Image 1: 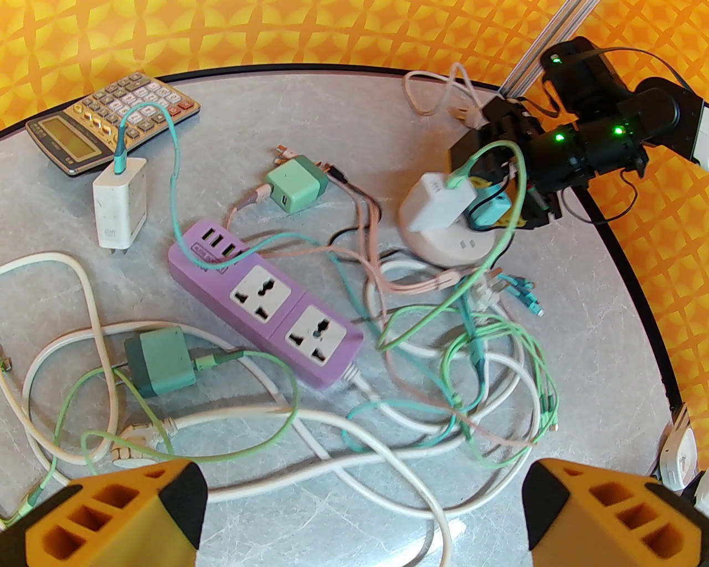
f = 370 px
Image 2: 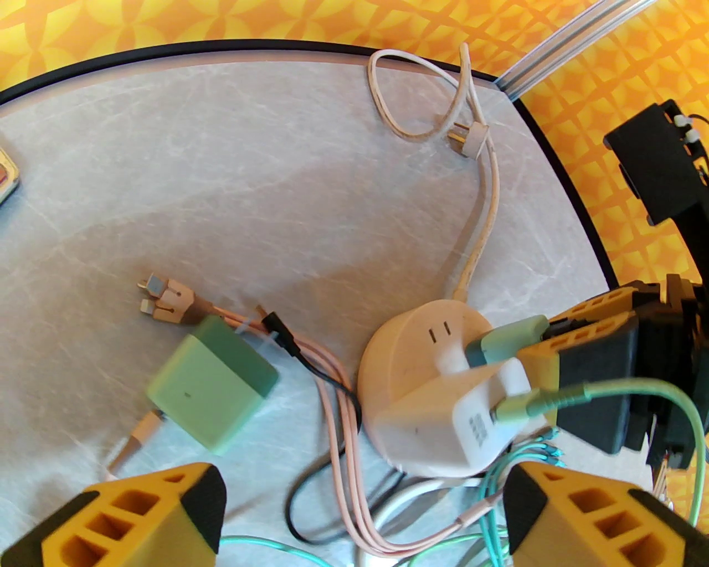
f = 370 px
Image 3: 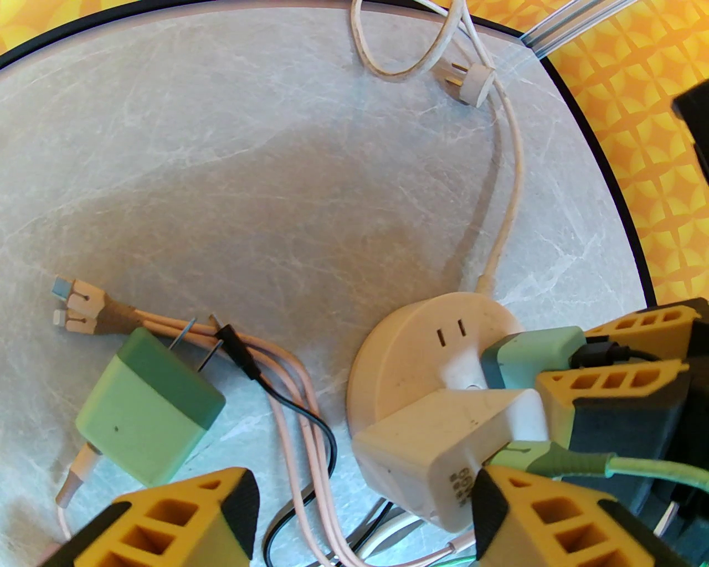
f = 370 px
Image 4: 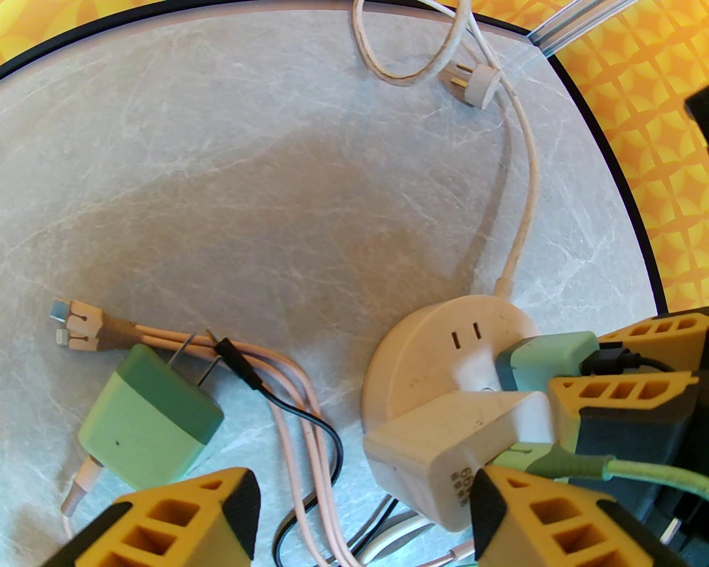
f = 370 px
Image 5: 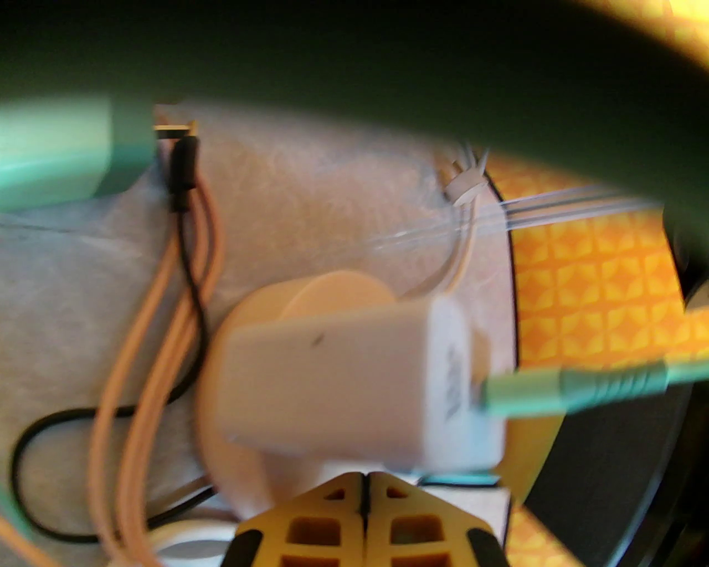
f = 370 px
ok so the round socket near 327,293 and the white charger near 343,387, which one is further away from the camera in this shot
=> round socket
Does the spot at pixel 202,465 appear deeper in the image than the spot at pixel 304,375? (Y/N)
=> Y
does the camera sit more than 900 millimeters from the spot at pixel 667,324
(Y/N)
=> N
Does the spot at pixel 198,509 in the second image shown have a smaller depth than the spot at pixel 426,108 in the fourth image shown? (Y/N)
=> Y
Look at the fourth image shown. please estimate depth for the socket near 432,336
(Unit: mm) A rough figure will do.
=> 153
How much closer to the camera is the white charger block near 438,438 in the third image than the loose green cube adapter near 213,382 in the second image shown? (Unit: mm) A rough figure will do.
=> 36
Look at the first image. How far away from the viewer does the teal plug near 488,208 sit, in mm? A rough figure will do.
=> 339
